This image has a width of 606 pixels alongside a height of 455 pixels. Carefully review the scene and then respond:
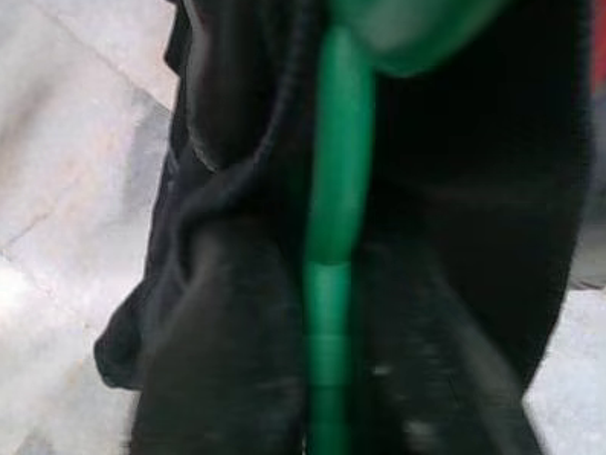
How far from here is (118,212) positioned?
862 mm

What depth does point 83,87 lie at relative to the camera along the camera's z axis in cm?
91.5

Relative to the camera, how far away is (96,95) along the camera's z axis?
915mm

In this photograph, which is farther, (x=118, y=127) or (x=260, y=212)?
(x=118, y=127)

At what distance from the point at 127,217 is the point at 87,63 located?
10.56 inches

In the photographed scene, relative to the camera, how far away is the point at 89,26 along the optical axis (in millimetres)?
953

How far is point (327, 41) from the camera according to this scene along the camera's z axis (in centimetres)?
6.5

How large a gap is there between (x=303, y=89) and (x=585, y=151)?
0.035 meters

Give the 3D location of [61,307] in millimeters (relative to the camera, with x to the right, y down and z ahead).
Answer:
(-321, 107, 804)

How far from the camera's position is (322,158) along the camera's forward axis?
0.221ft

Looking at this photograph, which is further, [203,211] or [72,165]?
[72,165]

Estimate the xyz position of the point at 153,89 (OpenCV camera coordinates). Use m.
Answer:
(-0.233, -0.217, 0.936)

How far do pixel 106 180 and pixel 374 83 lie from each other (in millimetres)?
861

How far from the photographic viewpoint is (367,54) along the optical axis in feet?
0.212

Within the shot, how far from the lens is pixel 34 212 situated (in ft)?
2.753

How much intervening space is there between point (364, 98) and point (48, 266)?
83.5 centimetres
